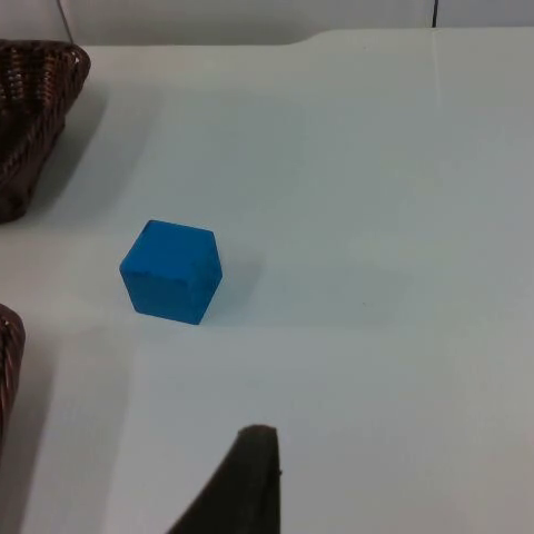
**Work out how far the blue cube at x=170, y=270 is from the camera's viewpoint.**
0.449 metres

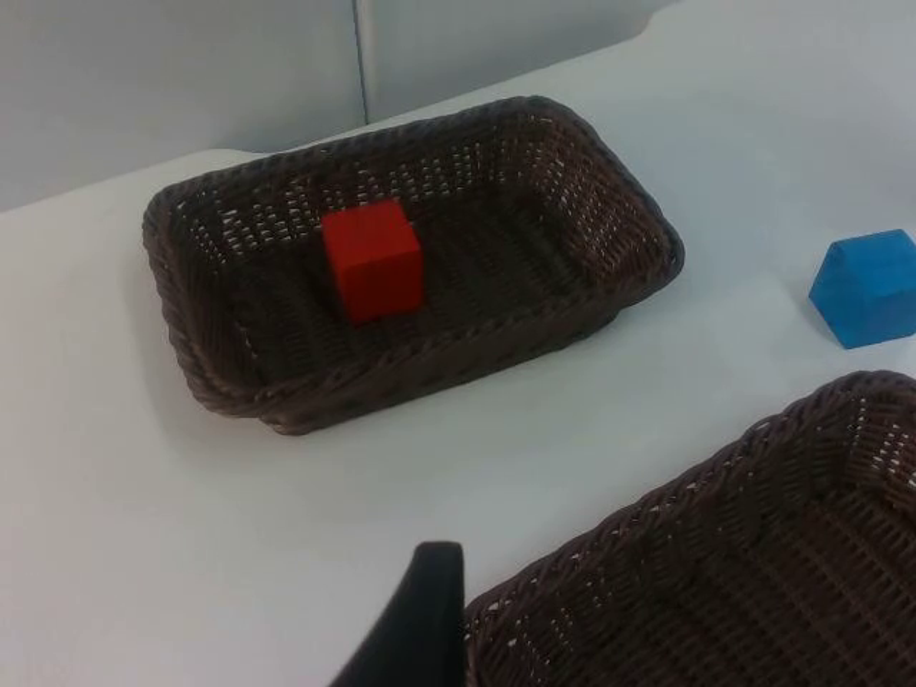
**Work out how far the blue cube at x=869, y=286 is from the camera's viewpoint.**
0.524 metres

